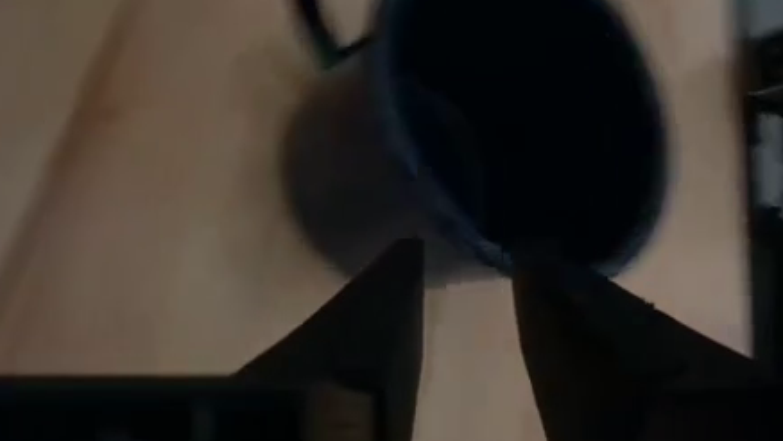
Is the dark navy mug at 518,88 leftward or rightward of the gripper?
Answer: Easy: right.
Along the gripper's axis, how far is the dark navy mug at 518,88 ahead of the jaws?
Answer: Around 11.4 centimetres forward.
